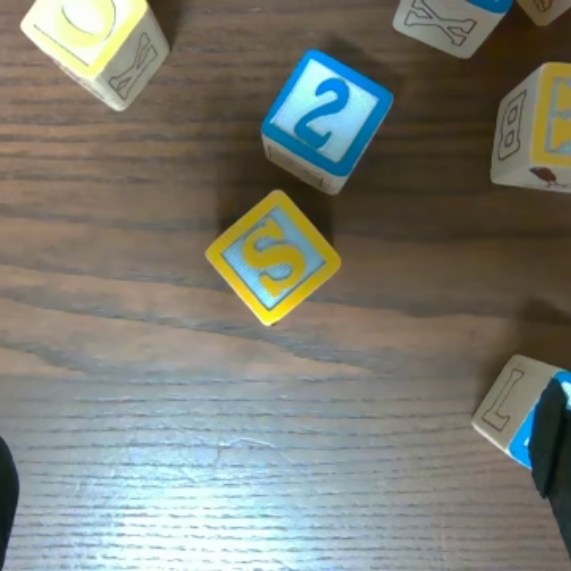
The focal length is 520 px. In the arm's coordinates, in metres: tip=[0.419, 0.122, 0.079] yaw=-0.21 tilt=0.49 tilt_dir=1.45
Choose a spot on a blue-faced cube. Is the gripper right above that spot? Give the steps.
Blue-faced cube: pixel (329, 110)
Where the gripper would land: (274, 396)
Offset right in the picture ≈ 0.016 m
Offset up in the picture ≈ 0.089 m
Picture right, in the arm's axes = (cos(yaw), sin(yaw)) = (cos(-0.21), sin(-0.21)) = (0.978, -0.208)
Picture up, in the arm's axes = (-sin(yaw), cos(yaw)) = (0.208, 0.978)
Move = offset right · picture right + offset up · picture up = 0.016 · (0.978, -0.208) + 0.089 · (0.208, 0.978) = (0.034, 0.084) m
New position = tip + move = (0.419, 0.122) + (0.034, 0.084) = (0.453, 0.206) m
Distance to move = √(0.034² + 0.084²) = 0.091 m
Lined up (within 0.02 m)? 0.091 ≥ 0.02, so no
